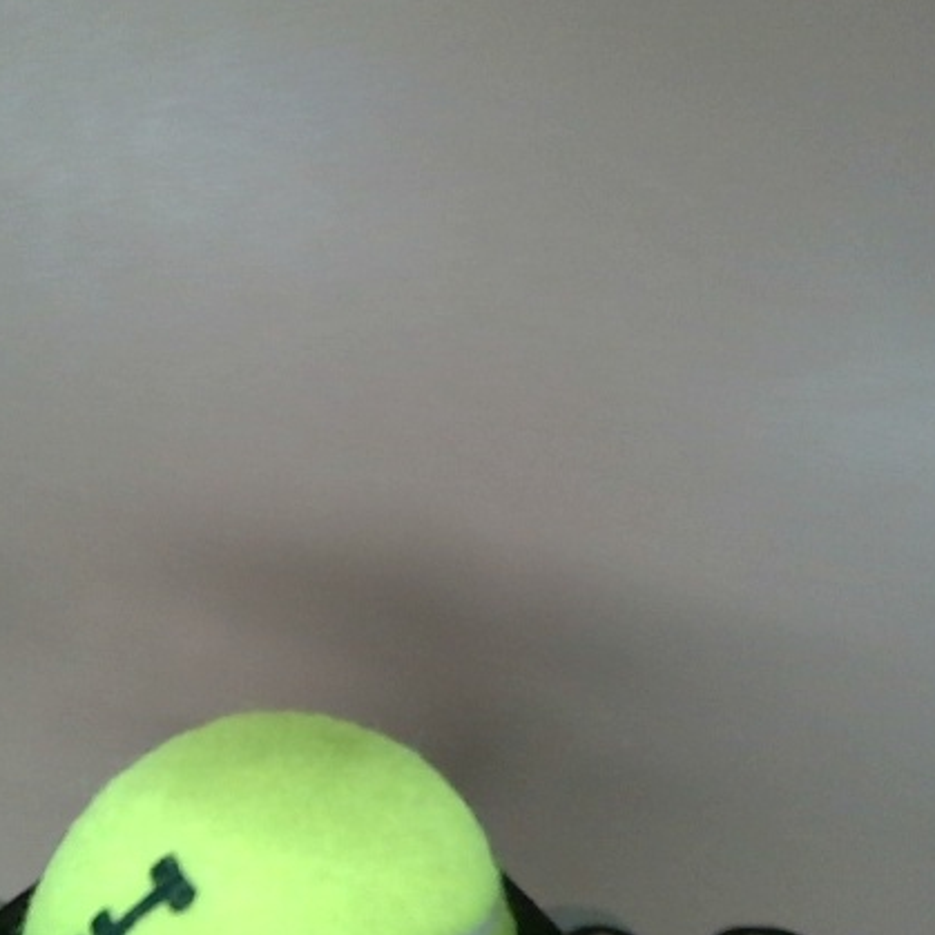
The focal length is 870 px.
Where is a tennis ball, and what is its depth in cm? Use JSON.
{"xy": [275, 895], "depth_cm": 9.4}
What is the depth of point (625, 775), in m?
0.319
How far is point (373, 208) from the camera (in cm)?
27.8
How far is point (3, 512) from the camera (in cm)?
28.9
